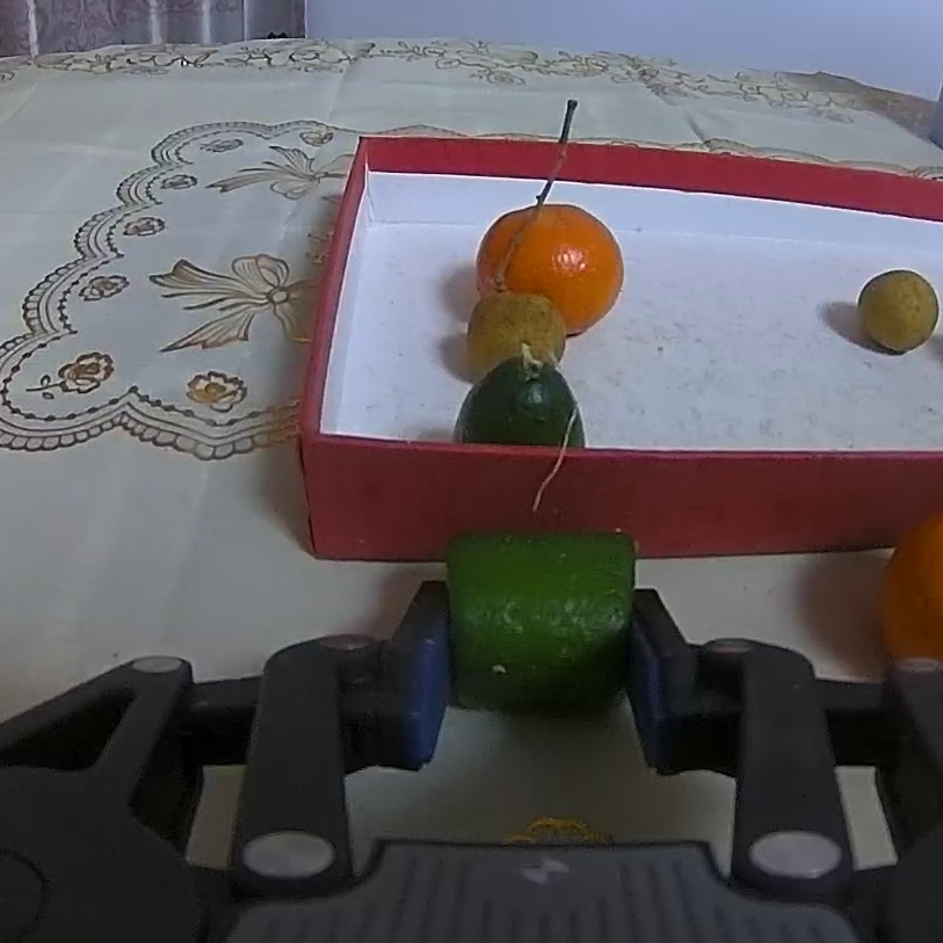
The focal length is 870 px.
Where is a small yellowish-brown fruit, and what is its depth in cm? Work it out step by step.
Pixel: (507, 325)
Endpoints: (467, 339), (562, 320)
Size in pixels = √((562 - 467)² + (339 - 320)²) = 97 px
Real size ≈ 2.6 cm
Distance from the camera = focal length · real size / size in pixels = 870 · 2.6 / 97 = 23.3 cm
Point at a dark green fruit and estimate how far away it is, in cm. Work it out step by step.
Pixel: (520, 403)
Endpoints: (466, 396), (574, 402)
Size in pixels = √((574 - 466)² + (402 - 396)²) = 108 px
Real size ≈ 2.3 cm
Distance from the camera = focal length · real size / size in pixels = 870 · 2.3 / 108 = 18.5 cm
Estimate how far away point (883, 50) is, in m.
1.044
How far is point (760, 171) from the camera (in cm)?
33.9
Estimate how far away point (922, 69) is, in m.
1.039
